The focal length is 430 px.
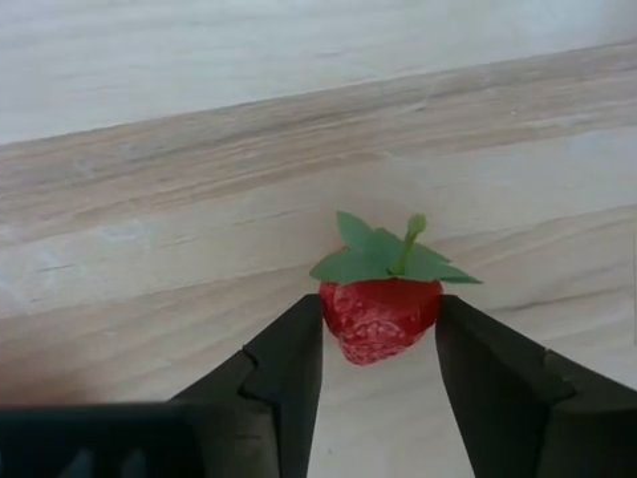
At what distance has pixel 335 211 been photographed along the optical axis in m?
0.123

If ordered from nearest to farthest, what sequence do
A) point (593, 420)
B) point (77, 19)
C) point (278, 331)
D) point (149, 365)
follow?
point (593, 420), point (278, 331), point (77, 19), point (149, 365)

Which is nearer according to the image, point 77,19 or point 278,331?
point 278,331

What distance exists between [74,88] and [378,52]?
0.080 metres

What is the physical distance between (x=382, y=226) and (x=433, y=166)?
2.2 cm

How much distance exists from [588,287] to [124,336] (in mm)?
143

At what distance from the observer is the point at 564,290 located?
5.10 inches

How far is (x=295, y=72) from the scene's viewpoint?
4.52 inches

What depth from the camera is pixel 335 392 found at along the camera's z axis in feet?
0.442

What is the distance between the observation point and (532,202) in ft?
0.405

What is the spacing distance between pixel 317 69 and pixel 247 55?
0.061 ft

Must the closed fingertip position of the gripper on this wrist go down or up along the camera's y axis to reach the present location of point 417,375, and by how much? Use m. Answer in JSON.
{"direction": "down", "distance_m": 0.023}

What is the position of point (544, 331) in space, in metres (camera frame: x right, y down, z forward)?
(0.072, 0.029, 0.132)

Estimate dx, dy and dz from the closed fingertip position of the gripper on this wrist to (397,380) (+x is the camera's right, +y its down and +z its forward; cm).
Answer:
(0.8, 2.5, 2.6)

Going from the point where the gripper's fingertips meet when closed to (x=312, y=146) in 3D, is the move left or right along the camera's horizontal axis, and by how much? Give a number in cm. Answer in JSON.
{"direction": "left", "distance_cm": 1.8}

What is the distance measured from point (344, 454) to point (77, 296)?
0.095 m

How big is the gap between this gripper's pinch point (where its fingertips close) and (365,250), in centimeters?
1.8

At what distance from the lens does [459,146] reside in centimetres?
12.0

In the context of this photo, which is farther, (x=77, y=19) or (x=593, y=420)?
(x=77, y=19)

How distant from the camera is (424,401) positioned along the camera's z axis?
136 millimetres

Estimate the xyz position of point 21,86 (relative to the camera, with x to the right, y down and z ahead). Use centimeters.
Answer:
(-7.6, -3.9, 11.4)

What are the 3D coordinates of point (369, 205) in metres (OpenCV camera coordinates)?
(0.015, -0.010, 0.123)

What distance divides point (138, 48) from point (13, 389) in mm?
105

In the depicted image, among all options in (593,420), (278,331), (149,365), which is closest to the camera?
(593,420)

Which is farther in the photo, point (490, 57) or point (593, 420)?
point (490, 57)

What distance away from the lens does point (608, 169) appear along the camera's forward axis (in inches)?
4.80

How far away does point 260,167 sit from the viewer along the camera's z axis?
0.393 feet
